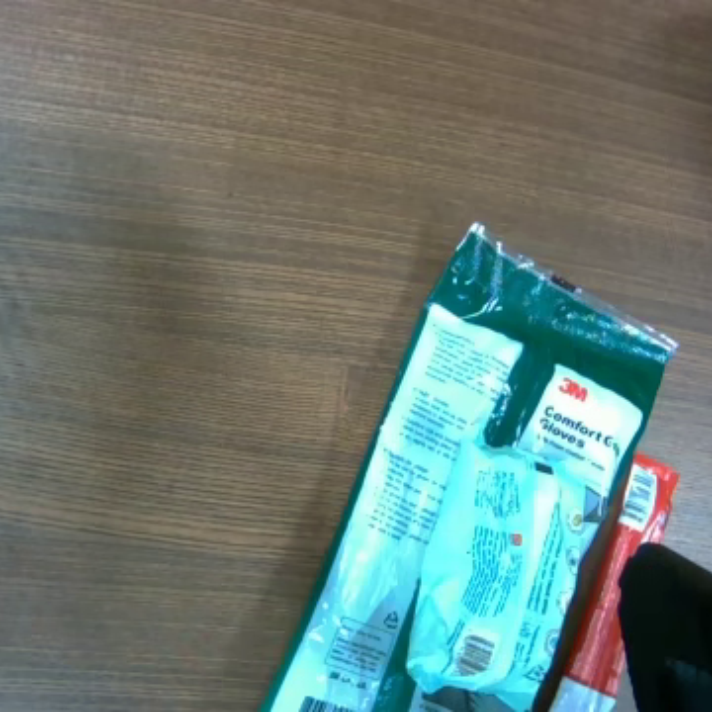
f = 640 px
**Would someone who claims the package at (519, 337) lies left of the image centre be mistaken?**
yes

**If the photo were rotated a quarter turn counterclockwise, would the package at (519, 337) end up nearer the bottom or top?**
top

